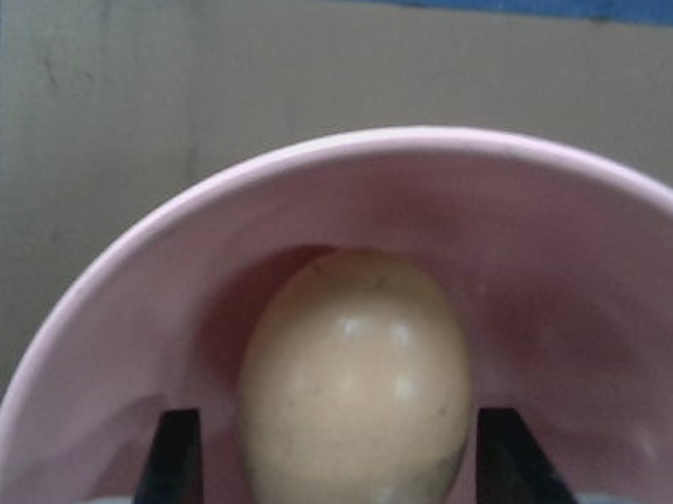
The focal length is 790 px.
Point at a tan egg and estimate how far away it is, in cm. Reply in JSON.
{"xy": [357, 392], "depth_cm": 13.2}
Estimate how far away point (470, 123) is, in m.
0.16
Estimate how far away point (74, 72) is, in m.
0.17
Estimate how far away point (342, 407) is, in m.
0.13
